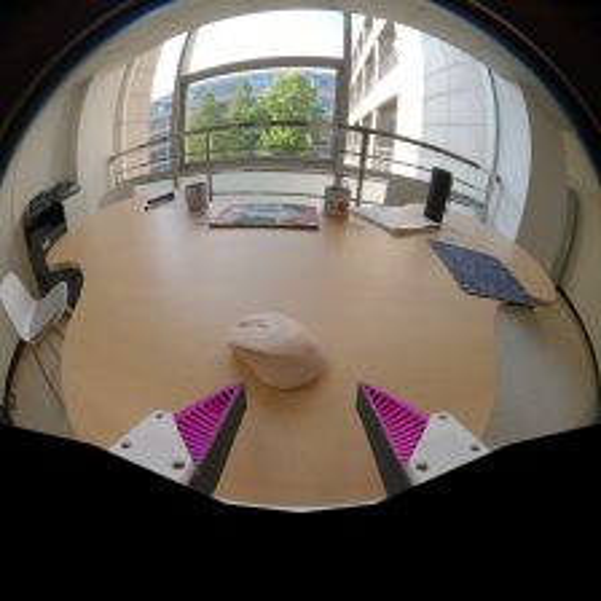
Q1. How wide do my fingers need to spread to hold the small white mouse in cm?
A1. 6.4

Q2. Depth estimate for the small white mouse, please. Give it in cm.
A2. 21.5

